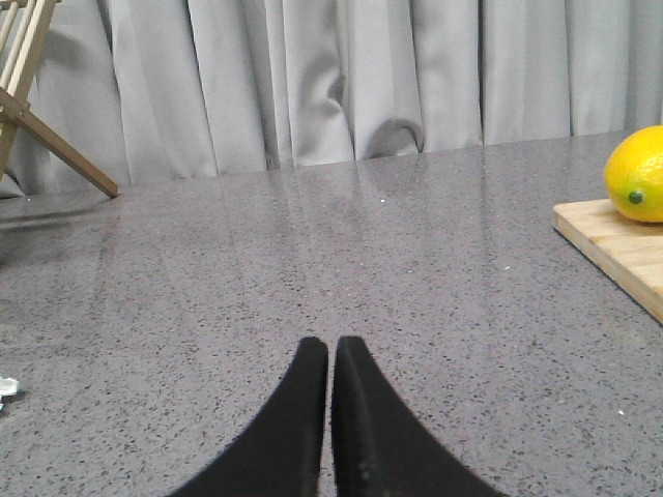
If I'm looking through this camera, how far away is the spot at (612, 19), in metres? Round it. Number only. 0.66
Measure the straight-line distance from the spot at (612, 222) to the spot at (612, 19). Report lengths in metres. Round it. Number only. 0.42
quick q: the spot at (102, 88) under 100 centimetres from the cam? Yes
